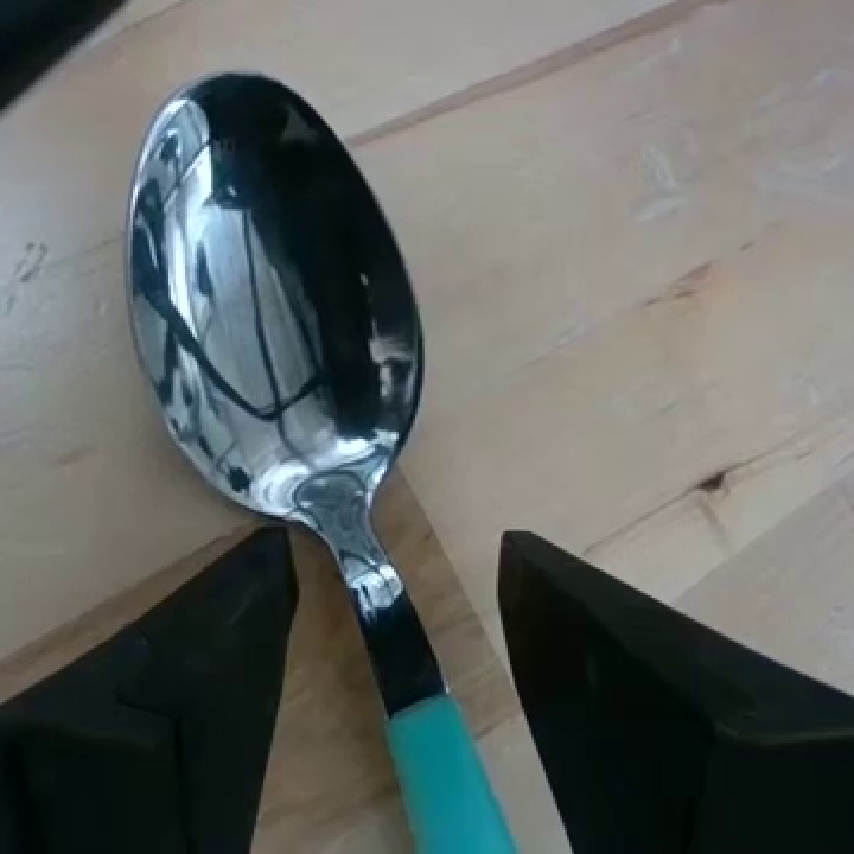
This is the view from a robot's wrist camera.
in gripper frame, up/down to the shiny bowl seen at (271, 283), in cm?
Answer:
Offset is 4 cm up.
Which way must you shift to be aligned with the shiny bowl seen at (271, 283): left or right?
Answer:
Looks like left.
